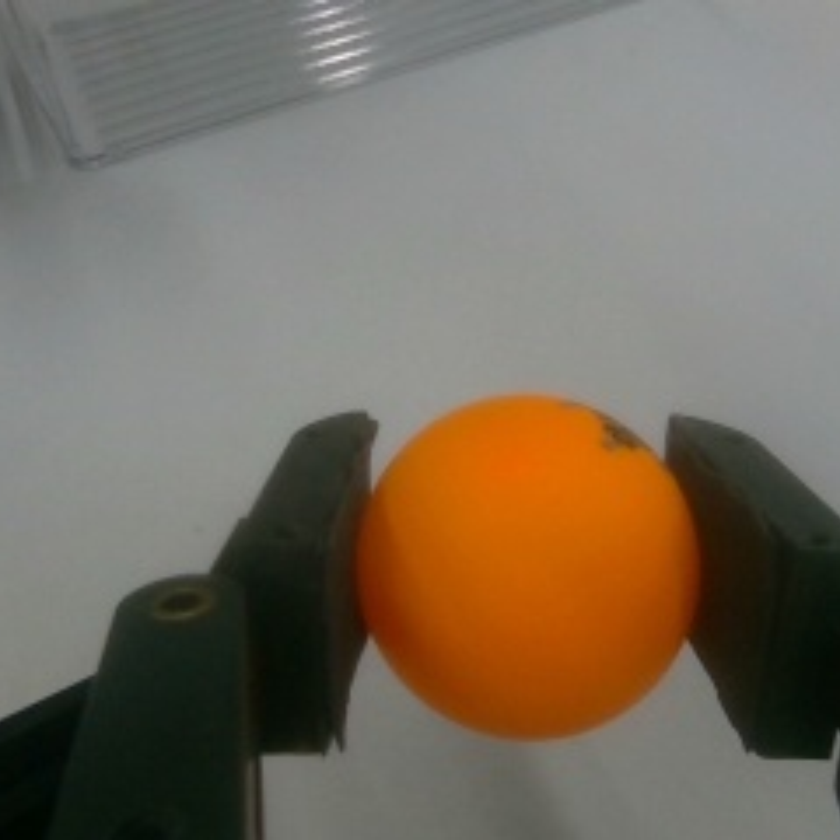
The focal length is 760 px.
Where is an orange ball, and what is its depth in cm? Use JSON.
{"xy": [526, 558], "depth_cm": 7.3}
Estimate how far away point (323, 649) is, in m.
0.070
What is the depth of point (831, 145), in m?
0.243
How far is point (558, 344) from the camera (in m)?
0.202
